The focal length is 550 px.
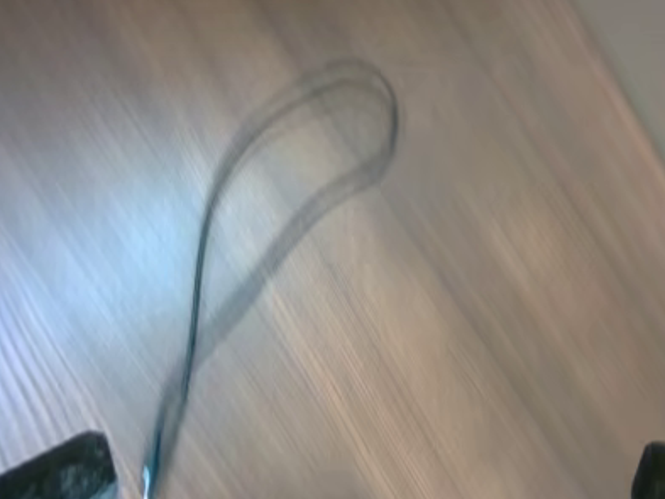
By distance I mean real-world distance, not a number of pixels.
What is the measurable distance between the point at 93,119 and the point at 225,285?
14.0 cm

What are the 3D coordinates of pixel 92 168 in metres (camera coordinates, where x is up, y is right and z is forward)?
(0.053, -0.156, 0.375)

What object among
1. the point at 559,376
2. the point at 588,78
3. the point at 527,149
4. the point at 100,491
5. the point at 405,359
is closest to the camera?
the point at 100,491

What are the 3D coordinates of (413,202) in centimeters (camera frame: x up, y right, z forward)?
(3.7, 6.4, 42.6)

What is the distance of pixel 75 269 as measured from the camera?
0.36m

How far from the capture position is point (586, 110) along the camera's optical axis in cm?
49.0

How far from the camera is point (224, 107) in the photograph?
0.41 m

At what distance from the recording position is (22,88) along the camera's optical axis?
0.38 m

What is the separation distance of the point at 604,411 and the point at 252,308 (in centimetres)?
29.5

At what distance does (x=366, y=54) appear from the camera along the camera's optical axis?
445 millimetres

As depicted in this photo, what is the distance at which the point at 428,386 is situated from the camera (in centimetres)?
39.5

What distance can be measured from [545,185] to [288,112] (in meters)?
0.23

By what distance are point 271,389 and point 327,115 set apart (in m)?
0.21

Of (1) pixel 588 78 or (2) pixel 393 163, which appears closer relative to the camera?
(2) pixel 393 163

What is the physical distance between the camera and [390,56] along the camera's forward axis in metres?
0.45

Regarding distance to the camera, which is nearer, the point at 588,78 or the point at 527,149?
the point at 527,149

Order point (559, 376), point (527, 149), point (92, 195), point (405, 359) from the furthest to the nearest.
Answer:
1. point (527, 149)
2. point (559, 376)
3. point (405, 359)
4. point (92, 195)

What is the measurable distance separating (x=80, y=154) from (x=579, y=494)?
1.435 ft

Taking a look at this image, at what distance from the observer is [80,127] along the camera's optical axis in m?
0.38

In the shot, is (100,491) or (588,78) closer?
(100,491)

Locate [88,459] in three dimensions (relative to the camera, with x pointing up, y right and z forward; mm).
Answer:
(-34, -39, 90)

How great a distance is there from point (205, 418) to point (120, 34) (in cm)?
26.9

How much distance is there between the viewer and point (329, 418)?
0.37 m
